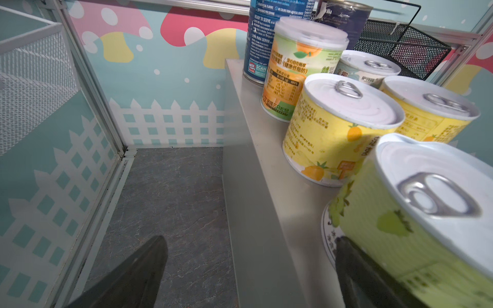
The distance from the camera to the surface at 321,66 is 16.7 centimeters.
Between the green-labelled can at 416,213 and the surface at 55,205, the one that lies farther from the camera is the surface at 55,205.
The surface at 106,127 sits 54.8 centimeters from the camera.
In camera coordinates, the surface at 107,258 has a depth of 37.8 centimeters.
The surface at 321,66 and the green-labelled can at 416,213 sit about 14.1 centimeters from each other.
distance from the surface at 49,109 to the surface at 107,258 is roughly 32.9 centimeters
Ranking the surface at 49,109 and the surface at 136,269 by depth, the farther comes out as the surface at 49,109.
